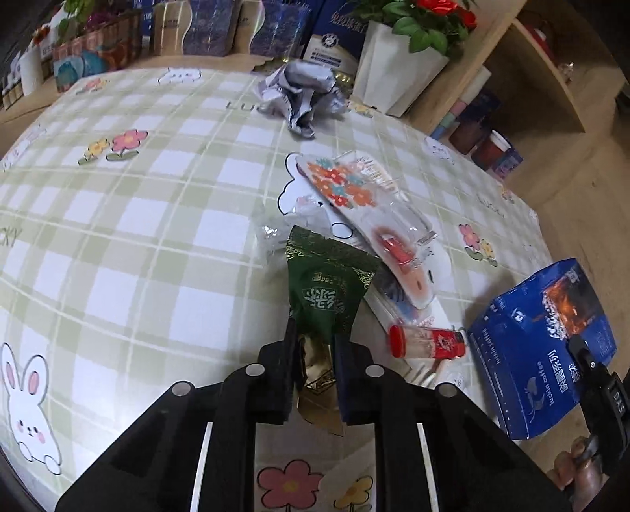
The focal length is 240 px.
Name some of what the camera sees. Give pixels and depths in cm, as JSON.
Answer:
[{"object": "small red-capped bottle", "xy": [427, 341], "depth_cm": 15.4}, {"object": "orange flower card", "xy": [365, 213], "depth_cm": 19.0}, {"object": "green foil packet", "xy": [328, 292], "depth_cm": 11.7}, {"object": "bench", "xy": [118, 221], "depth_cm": 13.5}]

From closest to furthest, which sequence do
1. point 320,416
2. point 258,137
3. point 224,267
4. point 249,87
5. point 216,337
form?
point 320,416
point 216,337
point 224,267
point 258,137
point 249,87

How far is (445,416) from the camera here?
0.05 meters

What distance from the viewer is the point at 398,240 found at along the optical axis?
184mm

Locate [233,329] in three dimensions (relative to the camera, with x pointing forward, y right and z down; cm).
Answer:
(13.3, -4.7, 4.0)

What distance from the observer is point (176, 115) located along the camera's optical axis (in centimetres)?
20.5

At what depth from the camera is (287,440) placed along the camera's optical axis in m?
0.11

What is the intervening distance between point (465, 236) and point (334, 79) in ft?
0.77

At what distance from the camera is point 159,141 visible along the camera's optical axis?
181 millimetres

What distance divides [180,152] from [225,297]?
14.5cm

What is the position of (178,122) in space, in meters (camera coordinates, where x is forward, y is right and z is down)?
(0.200, -0.145, -0.150)

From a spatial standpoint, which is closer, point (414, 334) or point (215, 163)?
point (414, 334)

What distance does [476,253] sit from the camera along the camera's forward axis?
254 mm

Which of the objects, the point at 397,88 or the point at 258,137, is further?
the point at 397,88

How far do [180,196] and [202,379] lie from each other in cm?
13.1

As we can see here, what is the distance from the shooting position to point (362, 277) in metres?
0.12

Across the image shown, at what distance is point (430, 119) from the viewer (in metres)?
0.40

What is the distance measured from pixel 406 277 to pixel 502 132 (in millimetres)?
843
